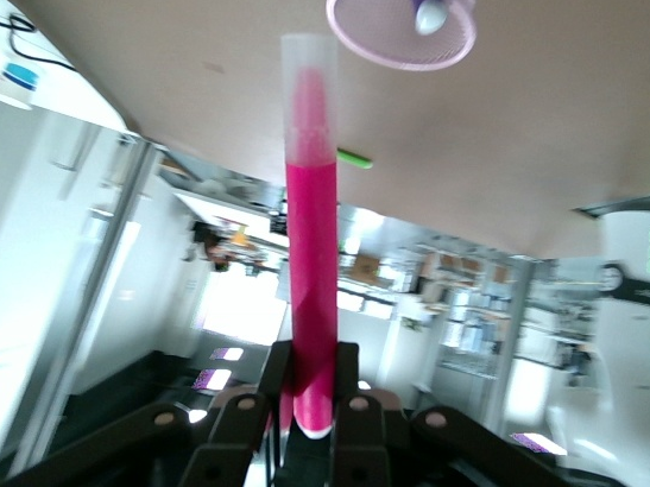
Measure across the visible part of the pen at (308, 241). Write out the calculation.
Actual span ≈ 12.9 cm
Edge pixels: (308, 437), (310, 36)
Span in the image = √((310 - 308)² + (437 - 36)²) = 401 px
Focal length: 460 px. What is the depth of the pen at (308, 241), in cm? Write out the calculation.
Distance from the camera = focal length × actual span / span in the image = 460 × 12.9 / 401 = 14.8 cm
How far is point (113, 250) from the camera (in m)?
1.239
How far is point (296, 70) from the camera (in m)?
0.128
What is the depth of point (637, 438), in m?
0.713
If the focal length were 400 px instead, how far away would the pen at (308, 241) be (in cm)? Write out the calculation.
Distance from the camera = focal length × actual span / span in the image = 400 × 12.9 / 401 = 12.9 cm
